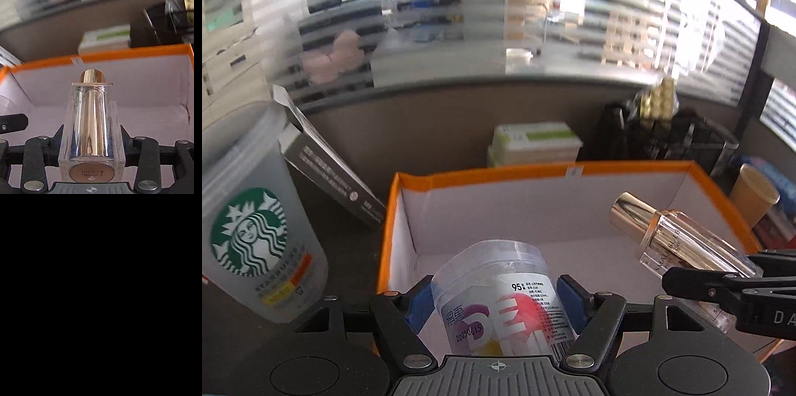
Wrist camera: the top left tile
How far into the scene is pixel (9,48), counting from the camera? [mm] Roughly 433 mm.
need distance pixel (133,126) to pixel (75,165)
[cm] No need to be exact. Looks like 19 cm.
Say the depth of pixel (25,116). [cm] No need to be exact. It's about 20 cm away.
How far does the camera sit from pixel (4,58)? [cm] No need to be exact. The camera is 38 cm from pixel (4,58).
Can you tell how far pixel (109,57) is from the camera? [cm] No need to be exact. Around 23 cm.
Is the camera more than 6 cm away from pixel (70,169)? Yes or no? Yes
